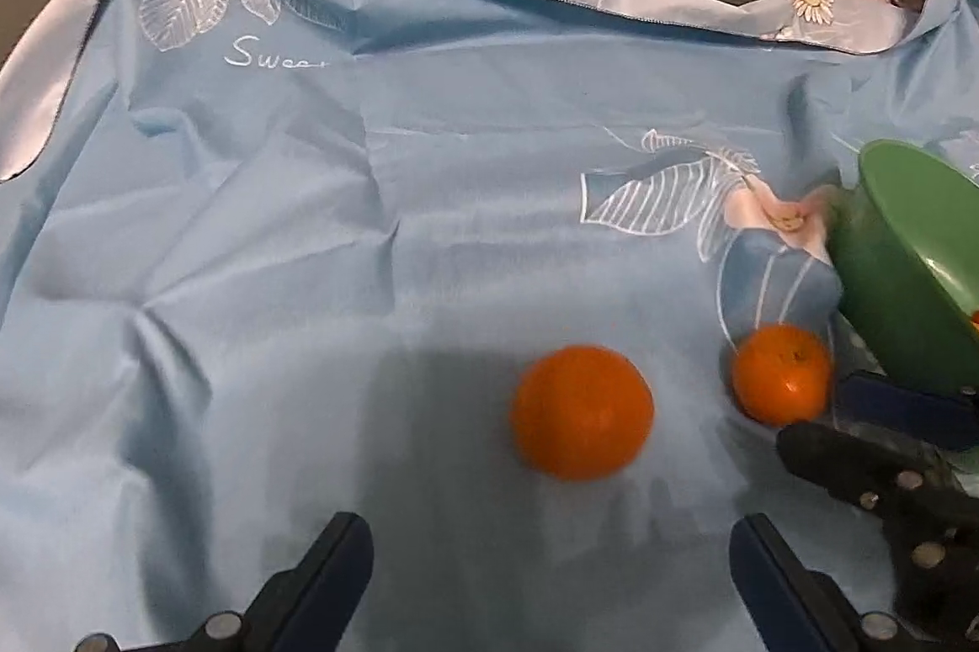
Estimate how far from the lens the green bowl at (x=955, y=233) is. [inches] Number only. 10.4
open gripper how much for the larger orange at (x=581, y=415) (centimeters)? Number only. 4.5
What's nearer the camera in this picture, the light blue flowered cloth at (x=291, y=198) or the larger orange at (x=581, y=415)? larger orange
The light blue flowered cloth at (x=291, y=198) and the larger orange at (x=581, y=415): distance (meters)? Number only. 0.158
